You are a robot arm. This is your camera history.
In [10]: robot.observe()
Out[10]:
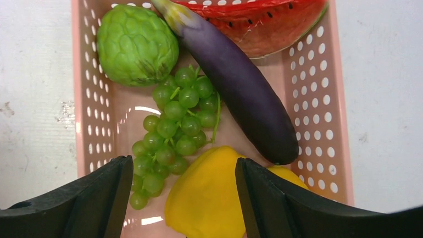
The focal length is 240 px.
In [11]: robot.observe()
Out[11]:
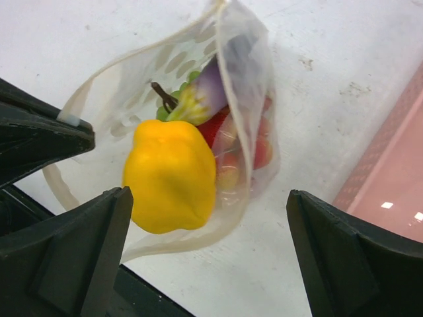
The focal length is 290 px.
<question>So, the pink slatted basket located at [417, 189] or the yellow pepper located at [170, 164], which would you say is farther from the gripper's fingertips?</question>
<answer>pink slatted basket</answer>
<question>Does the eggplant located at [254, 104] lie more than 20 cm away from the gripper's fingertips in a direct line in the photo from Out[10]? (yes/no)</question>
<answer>no</answer>
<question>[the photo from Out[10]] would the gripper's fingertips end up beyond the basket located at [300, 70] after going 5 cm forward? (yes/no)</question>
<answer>no</answer>
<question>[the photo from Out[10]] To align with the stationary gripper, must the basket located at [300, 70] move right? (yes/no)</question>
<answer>no</answer>
